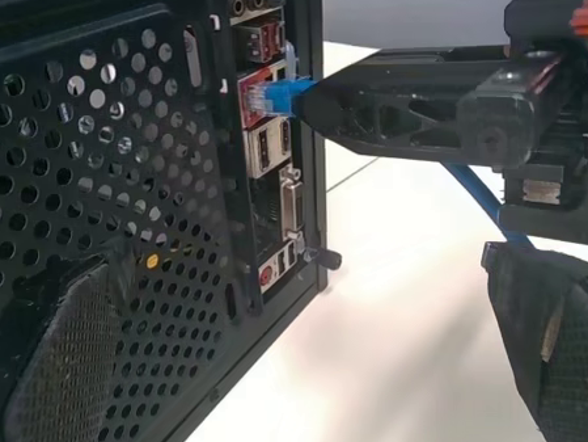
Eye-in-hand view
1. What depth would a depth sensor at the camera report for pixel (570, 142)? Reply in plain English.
That's 12.2 cm.
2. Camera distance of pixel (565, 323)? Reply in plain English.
That's 7.6 cm.
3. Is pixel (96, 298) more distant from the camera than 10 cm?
No.
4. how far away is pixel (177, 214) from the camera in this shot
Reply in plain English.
Pixel (177, 214) sits about 17.6 cm away.
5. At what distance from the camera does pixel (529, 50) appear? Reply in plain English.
Estimated at 12.1 cm.
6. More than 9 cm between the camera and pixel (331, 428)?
Yes.
